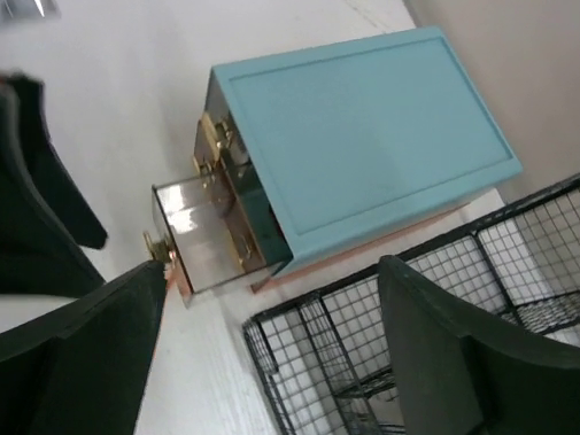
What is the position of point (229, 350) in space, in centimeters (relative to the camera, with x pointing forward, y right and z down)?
(41.9, -5.6, 12.2)

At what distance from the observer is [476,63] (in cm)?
58.4

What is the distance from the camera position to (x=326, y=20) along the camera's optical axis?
59.1cm

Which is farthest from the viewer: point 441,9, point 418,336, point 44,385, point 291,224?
point 441,9

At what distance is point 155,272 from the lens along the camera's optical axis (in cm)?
14.0

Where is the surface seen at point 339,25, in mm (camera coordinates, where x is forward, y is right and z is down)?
(594, 65, -254)

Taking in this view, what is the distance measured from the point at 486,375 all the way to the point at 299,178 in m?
0.27

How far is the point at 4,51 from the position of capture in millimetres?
457

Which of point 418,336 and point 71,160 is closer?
point 418,336

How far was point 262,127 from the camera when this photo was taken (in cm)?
33.7

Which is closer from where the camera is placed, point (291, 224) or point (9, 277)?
point (9, 277)

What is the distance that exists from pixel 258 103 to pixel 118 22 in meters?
0.27

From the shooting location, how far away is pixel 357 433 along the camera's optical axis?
40.8 cm

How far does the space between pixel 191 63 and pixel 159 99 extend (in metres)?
0.06

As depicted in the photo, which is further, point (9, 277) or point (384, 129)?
point (384, 129)

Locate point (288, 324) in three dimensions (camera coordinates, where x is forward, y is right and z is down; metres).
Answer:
(0.442, -0.001, 0.103)

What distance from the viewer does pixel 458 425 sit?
83mm

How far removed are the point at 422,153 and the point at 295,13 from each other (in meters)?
0.32

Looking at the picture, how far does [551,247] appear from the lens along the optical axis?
52.7 cm

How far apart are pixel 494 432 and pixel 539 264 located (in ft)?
1.80

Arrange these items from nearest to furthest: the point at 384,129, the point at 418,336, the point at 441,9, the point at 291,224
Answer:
the point at 418,336 → the point at 291,224 → the point at 384,129 → the point at 441,9

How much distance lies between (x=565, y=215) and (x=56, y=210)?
0.51 m

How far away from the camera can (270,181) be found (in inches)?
12.70
